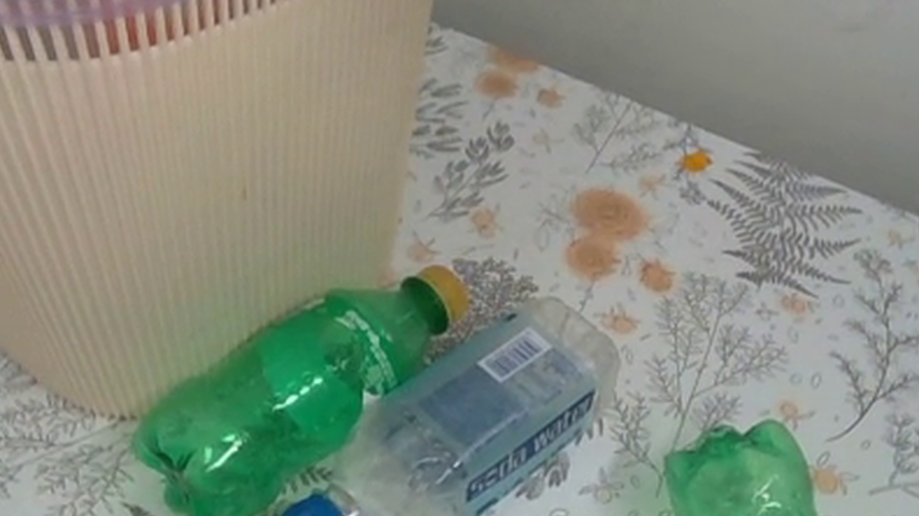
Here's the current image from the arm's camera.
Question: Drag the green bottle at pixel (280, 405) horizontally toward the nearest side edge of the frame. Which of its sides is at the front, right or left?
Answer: left

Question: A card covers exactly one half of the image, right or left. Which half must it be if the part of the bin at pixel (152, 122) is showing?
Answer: right

